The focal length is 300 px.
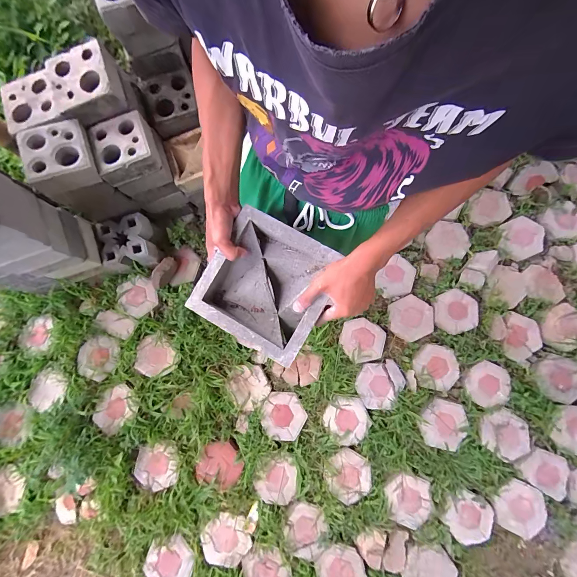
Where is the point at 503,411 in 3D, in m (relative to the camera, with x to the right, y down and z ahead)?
(0.932, 0.532, 1.284)

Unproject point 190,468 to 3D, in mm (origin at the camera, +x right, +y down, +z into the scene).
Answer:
(-410, 756, 1241)

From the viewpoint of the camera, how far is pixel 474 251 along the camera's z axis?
56.76 inches

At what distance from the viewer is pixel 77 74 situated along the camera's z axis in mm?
993

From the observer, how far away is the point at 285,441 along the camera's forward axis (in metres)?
1.270

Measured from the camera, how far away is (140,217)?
1.317 meters

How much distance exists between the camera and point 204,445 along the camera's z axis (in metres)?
1.242

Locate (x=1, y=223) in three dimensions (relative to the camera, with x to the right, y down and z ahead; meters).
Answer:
(-0.807, -0.184, 0.833)

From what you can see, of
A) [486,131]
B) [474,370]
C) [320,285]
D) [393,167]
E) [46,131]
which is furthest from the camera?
[474,370]

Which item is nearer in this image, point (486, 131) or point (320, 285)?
point (486, 131)

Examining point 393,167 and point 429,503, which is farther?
point 429,503

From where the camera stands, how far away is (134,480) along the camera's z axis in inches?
48.82

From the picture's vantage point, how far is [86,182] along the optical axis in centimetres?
107.0

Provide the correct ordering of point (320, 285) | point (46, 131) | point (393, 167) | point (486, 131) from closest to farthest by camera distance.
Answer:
1. point (486, 131)
2. point (393, 167)
3. point (320, 285)
4. point (46, 131)

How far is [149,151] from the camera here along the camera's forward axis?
3.474ft

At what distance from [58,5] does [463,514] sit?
298.4 centimetres

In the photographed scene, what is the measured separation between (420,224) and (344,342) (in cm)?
101.6

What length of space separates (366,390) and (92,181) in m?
1.373

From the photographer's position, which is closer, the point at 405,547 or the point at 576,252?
the point at 405,547

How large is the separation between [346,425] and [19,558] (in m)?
1.442

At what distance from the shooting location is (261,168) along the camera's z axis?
1.761 feet

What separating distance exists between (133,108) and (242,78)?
1.099 metres

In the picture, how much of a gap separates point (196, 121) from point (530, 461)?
197.5cm
